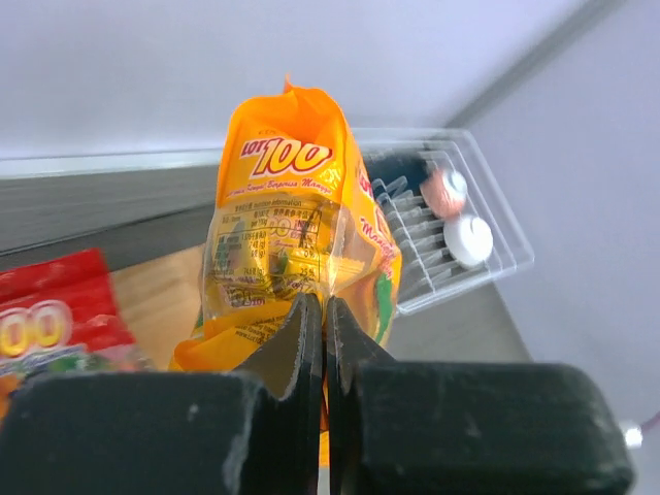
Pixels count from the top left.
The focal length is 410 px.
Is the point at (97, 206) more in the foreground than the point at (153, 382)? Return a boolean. False
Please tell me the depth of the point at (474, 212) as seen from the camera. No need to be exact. Roughly 92 centimetres from the viewpoint.
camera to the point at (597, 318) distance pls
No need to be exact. Close to 78 centimetres.
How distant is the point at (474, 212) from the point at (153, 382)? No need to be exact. approx 96 centimetres
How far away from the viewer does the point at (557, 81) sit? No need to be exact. Maybe 76 centimetres.
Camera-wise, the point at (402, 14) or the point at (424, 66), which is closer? Should be the point at (402, 14).
